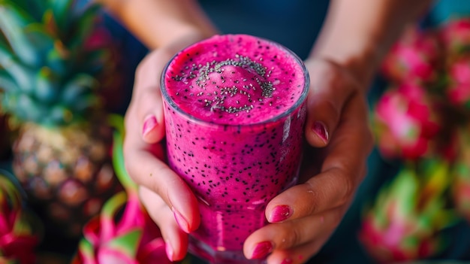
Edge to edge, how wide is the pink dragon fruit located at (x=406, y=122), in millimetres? Approx. 80 millimetres
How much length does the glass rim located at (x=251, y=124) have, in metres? Approx. 0.095 metres
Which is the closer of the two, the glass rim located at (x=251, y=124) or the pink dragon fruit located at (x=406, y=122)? The glass rim
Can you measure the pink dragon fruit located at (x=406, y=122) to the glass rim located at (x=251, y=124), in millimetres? Approx. 365 millimetres
